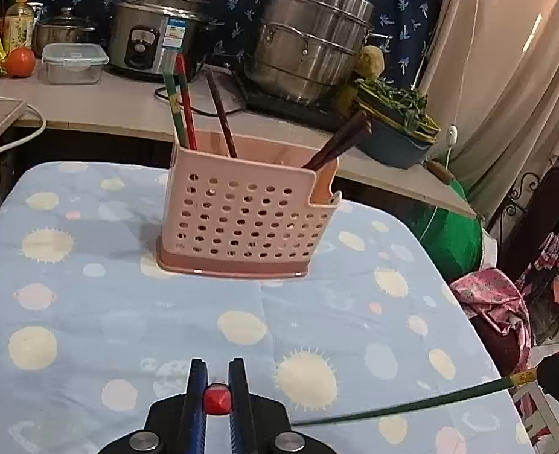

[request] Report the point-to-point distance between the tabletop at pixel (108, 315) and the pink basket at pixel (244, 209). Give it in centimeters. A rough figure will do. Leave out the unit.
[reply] 17
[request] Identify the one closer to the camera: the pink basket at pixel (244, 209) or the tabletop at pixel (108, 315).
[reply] tabletop
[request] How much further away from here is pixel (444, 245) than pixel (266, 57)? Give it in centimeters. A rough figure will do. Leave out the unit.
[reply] 23
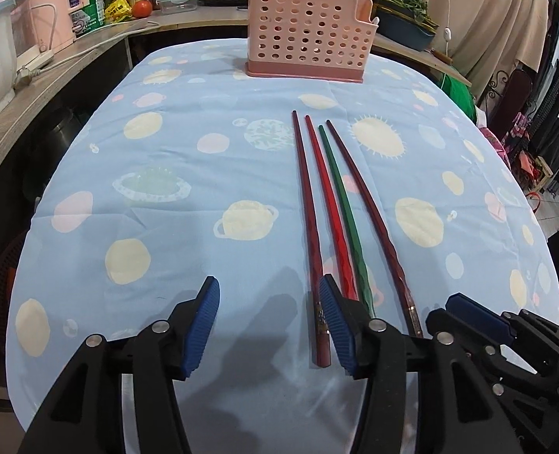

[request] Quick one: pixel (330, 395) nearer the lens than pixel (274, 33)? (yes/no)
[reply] Yes
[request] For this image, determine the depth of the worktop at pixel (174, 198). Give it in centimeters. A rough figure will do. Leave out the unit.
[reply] 17
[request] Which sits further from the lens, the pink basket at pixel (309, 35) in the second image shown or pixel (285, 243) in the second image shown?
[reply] pink basket at pixel (309, 35) in the second image shown
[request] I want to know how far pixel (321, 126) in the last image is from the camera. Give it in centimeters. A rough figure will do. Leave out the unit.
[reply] 23
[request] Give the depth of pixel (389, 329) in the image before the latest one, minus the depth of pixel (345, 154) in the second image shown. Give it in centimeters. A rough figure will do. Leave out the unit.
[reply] 22
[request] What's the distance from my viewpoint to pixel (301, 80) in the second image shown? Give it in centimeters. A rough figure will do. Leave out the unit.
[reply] 29
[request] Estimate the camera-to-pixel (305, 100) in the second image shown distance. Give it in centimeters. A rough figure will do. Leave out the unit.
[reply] 26
